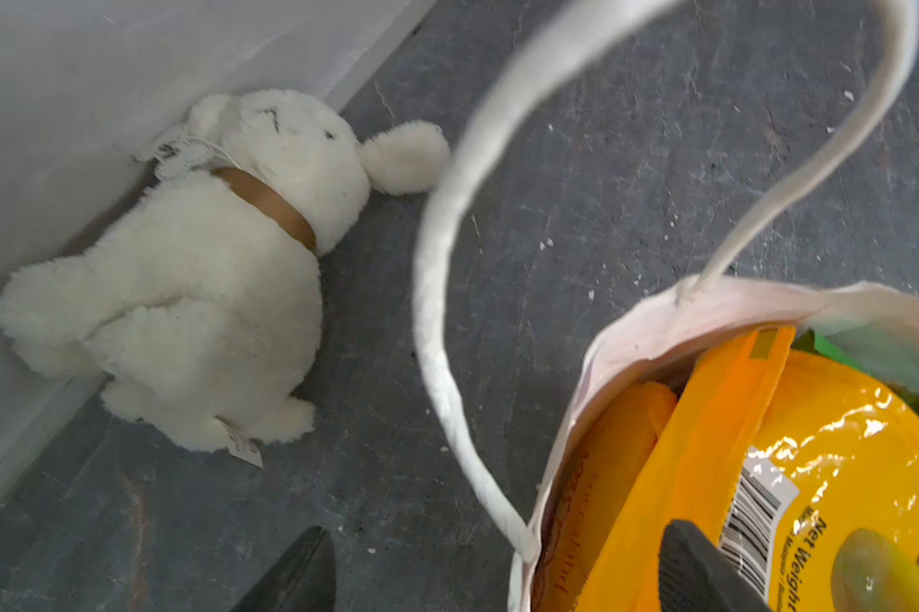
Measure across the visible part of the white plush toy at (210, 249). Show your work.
True span ≈ 22.1 cm
Edge pixels: (124, 418), (292, 92)
Span in pixels = √((292 - 124)² + (418 - 92)²) = 367 px
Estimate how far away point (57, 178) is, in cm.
29.8
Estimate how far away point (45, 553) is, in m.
0.32
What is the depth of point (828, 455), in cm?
15.0
